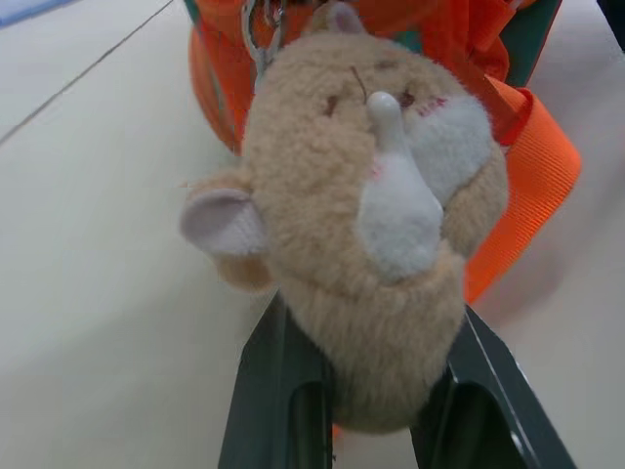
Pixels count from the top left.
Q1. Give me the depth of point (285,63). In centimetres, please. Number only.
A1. 6.9

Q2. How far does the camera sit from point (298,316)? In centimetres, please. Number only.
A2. 6.3

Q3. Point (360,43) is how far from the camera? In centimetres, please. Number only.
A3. 7.2

